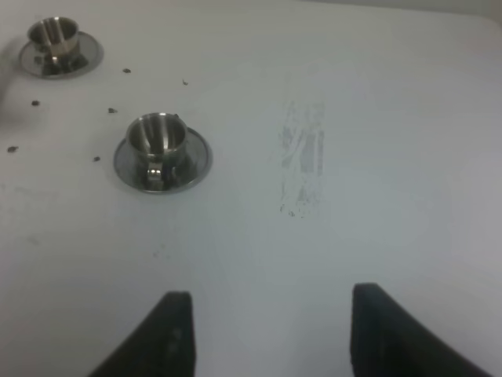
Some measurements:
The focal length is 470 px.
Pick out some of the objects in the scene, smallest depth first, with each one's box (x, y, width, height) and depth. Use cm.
- stainless steel cup: [126, 113, 62, 70], 45.6 cm
- metal saucer: [114, 128, 98, 66], 46.5 cm
- stainless steel cup: [27, 16, 52, 49], 55.8 cm
- metal saucer: [20, 31, 83, 48], 57.3 cm

